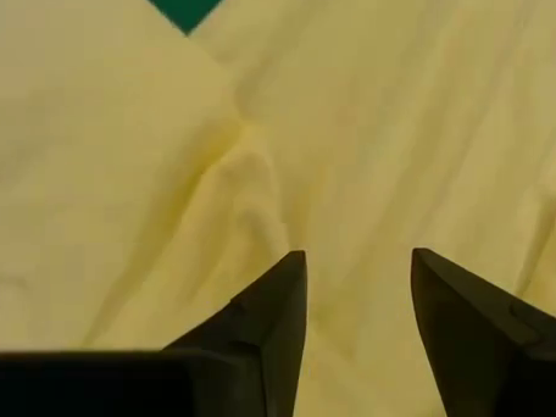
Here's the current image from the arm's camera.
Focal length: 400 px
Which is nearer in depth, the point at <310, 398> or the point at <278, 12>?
the point at <278, 12>
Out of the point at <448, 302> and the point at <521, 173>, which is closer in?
the point at <448, 302>
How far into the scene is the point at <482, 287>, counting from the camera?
3.0 inches
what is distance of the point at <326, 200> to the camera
7.0 inches
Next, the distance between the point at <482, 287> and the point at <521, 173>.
5.9 inches
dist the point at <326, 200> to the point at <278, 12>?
3.2 inches
